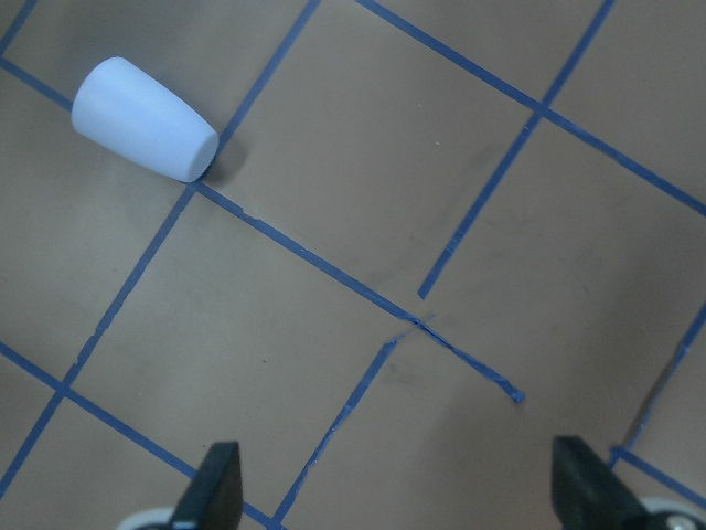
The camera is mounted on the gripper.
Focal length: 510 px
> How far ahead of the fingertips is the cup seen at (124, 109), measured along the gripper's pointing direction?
Roughly 0.287 m.
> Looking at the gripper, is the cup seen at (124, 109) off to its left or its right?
Going by the photo, left.
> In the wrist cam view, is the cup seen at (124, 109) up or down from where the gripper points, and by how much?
Should be 0.161 m up.
